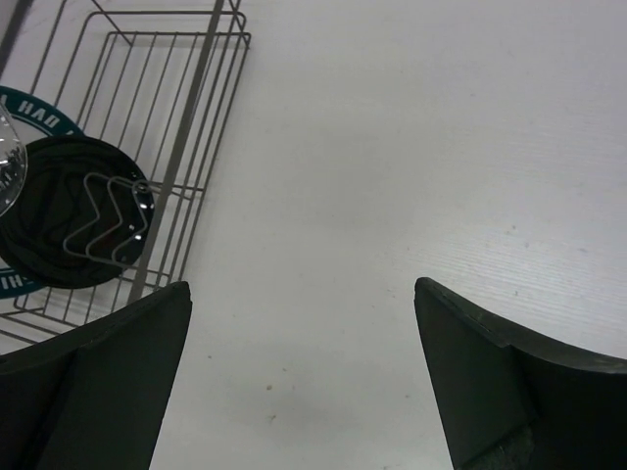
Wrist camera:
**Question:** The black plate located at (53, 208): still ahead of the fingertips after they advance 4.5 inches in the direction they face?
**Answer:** Yes.

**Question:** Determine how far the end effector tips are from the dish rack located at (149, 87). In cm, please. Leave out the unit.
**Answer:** 44.3

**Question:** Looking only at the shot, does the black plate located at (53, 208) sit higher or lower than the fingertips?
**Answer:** Higher.

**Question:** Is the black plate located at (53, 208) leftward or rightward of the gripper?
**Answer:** left

